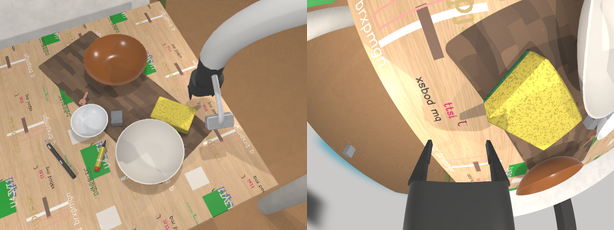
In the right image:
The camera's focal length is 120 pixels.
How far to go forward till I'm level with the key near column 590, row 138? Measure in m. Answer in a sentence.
The forward offset of the key near column 590, row 138 from the gripper's fingertips along the gripper's axis is 0.018 meters.

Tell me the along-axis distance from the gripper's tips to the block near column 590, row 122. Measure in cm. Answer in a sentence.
The approach depth from the fingertips to the block near column 590, row 122 is about 0.6 centimeters.

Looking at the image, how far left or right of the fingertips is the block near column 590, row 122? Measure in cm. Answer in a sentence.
The side offset from the fingertips to the block near column 590, row 122 works out to 23.3 centimeters to the right.

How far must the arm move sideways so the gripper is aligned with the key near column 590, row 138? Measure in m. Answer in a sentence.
The horizontal offset in the image from the tool tip to the key near column 590, row 138 is 0.333 meters to the right.

